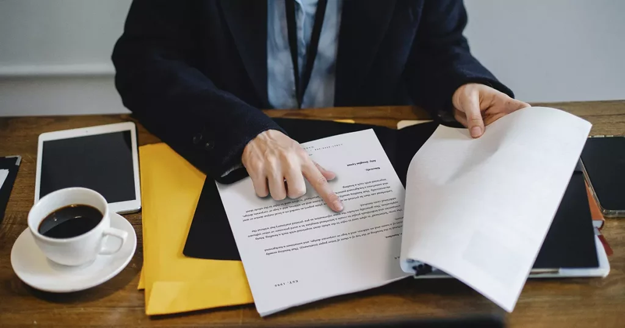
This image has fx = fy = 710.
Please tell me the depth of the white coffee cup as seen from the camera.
approximately 77.6cm
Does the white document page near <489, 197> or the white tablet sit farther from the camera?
the white tablet
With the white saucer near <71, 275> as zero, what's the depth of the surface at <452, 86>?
approximately 23.4cm
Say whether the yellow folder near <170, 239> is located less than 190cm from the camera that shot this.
yes
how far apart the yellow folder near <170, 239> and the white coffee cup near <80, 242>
approximately 12.1cm
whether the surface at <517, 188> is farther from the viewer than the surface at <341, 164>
no
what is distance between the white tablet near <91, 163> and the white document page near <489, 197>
approximately 54.3cm
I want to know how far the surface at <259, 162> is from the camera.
approximately 92.2cm
